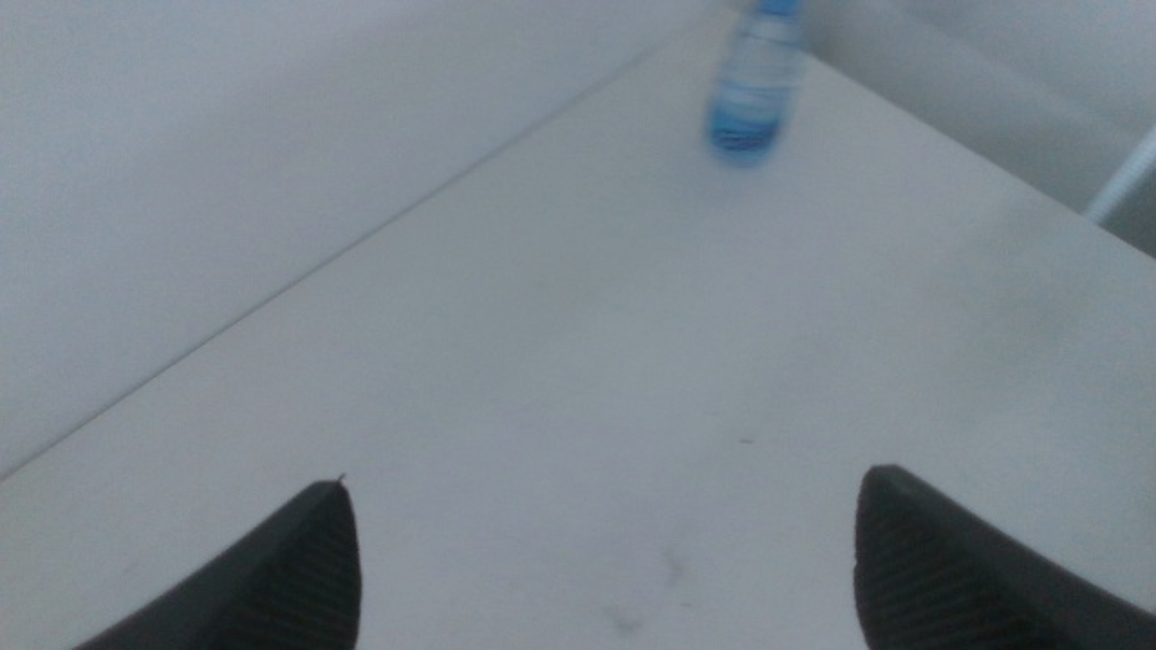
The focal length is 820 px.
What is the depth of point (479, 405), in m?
0.594
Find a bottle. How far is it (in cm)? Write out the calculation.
Location: (752, 100)
Endpoints: (722, 68), (794, 88)
Size in the image = sqrt((794 - 722)**2 + (88 - 68)**2) = 75 px
True size ~ 6.2 cm
Depth = focal length * true size / size in the image = 820 * 6.2 / 75 = 67.8 cm
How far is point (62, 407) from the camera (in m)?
0.568
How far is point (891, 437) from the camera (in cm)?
57.8
